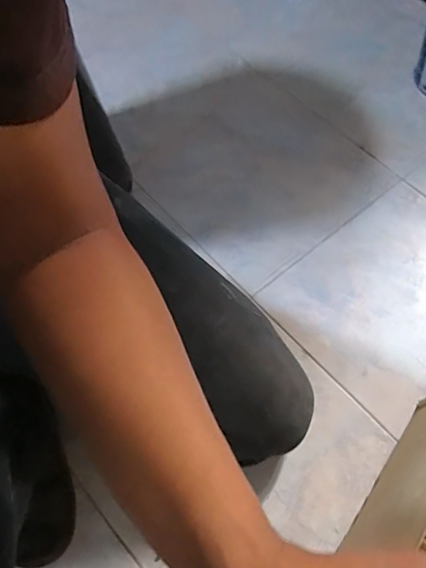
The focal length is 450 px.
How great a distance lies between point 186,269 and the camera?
54.3 centimetres

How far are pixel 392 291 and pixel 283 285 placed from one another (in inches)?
7.63

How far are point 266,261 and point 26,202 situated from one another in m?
0.569

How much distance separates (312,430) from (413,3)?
112.0cm

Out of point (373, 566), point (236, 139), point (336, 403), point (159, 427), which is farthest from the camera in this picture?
point (236, 139)

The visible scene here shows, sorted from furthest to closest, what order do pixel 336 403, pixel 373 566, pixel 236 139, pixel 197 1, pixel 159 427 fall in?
pixel 197 1 → pixel 236 139 → pixel 336 403 → pixel 159 427 → pixel 373 566

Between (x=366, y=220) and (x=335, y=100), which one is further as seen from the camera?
(x=335, y=100)

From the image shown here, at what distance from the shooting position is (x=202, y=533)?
203 millimetres

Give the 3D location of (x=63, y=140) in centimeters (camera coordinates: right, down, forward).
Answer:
(-8.0, -7.6, 28.6)

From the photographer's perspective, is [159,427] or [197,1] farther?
[197,1]

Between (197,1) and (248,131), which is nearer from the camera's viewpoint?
(248,131)

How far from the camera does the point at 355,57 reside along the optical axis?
1.160 meters

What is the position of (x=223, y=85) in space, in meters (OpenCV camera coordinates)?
(0.037, -0.445, 1.138)

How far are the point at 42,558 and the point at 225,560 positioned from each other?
0.525 m

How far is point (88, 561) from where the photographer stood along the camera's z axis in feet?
1.997

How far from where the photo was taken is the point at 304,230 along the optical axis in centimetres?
85.0

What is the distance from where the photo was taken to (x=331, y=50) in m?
1.217

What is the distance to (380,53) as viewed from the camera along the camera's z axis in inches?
44.32

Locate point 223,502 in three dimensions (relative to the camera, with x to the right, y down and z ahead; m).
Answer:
(0.005, 0.110, 0.210)

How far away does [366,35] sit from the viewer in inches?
46.06

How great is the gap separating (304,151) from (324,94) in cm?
18.3

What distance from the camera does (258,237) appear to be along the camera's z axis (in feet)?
2.828

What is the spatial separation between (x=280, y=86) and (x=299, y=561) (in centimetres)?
107.0
